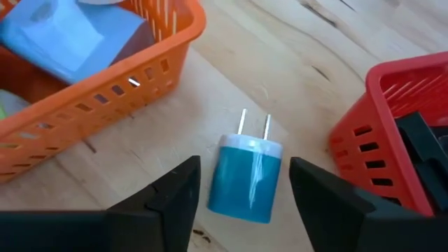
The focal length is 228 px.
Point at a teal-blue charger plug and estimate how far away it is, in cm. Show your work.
Position in the image: (246, 181)
Edge pixels: (218, 159), (279, 171)
Span in pixels = sqrt((279 - 218)**2 + (171 - 159)**2) = 62 px
Actual span ~ 3.1 cm
Distance = focal length * actual span / span in pixels = 228 * 3.1 / 62 = 11.4 cm
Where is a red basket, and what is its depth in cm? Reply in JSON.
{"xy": [392, 126], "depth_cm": 7.8}
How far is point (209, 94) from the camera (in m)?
0.136
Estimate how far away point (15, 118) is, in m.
0.070
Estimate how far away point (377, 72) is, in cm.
8.2
